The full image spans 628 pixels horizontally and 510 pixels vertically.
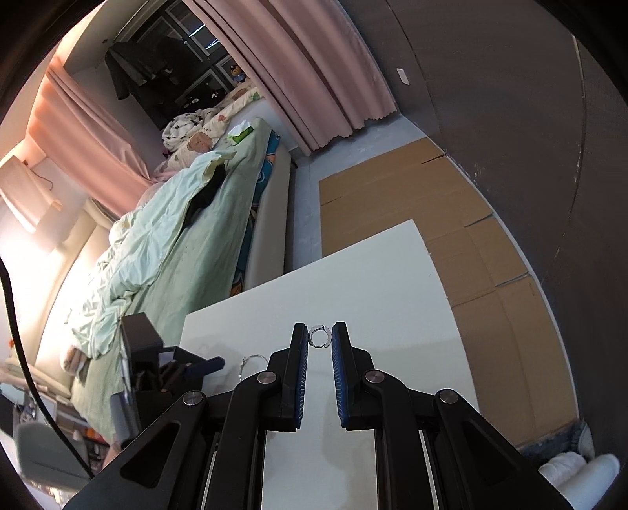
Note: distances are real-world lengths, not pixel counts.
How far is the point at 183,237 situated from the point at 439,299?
2.458 ft

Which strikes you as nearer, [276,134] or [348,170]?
[348,170]

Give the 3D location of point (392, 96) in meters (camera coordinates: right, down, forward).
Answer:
(0.474, -1.089, 1.179)

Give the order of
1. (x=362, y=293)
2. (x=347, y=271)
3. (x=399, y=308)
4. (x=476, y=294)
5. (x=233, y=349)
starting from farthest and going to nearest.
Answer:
(x=476, y=294) > (x=233, y=349) > (x=347, y=271) > (x=362, y=293) > (x=399, y=308)

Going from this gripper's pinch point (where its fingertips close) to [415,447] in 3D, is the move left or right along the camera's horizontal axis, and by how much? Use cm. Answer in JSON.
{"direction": "right", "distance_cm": 2.3}

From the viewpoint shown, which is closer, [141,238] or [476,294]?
[476,294]

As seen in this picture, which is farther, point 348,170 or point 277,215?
point 348,170

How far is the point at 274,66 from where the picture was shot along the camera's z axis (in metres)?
0.991

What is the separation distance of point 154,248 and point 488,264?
1096 mm

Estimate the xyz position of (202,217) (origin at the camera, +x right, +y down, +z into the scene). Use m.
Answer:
(-0.372, -0.169, 0.710)

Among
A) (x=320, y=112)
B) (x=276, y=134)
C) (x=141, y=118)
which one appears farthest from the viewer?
(x=141, y=118)

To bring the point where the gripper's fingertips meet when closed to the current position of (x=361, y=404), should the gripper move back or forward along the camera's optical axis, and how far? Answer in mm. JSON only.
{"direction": "back", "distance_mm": 62}

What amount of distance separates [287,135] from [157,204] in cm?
91.6

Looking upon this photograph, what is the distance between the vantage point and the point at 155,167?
5.317ft

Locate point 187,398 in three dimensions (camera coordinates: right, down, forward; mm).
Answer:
(-42, 42, 62)

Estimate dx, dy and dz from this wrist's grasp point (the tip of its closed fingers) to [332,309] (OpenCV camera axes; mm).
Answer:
(15, 7, 134)

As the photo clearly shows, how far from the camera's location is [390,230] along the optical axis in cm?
27.6

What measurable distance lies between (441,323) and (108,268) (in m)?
1.532

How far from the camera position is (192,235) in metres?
0.662

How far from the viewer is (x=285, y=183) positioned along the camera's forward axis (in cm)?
122.3

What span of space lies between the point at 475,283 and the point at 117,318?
129.0cm

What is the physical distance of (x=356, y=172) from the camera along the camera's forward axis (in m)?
1.173

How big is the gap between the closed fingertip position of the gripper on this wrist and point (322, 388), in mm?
119

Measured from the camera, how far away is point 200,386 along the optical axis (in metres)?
0.294

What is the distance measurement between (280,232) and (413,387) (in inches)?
33.61

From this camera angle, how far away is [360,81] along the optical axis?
1.083 metres

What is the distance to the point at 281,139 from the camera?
1425 mm
